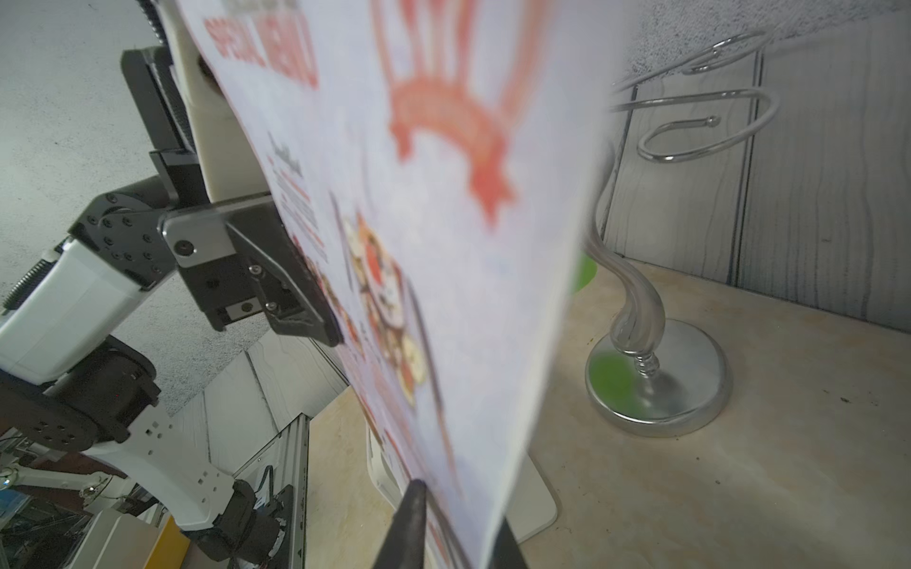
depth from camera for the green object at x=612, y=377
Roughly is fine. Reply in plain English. Around 15 inches.
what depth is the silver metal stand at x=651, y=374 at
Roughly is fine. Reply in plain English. Around 14 inches.
